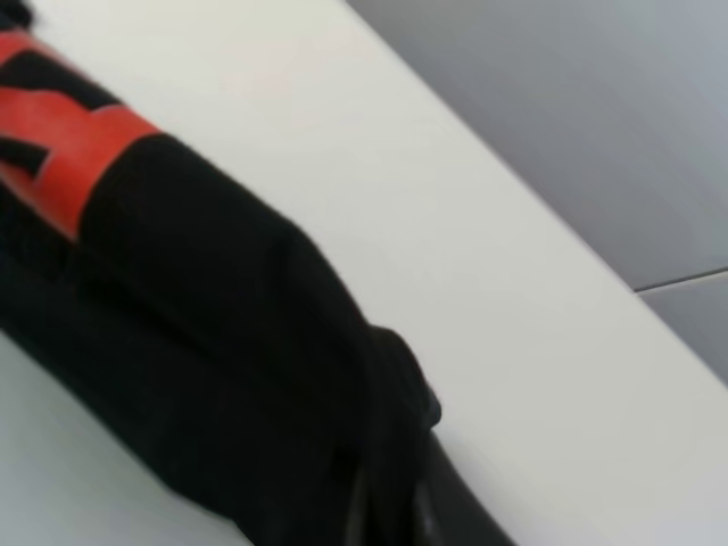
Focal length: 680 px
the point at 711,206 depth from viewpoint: 0.48 meters
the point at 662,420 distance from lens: 0.43 meters
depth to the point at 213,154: 0.35 meters
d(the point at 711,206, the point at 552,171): 0.11 meters
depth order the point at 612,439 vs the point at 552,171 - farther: the point at 552,171
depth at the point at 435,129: 0.40 meters
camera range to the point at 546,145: 0.50 meters
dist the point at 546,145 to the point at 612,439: 0.21 meters
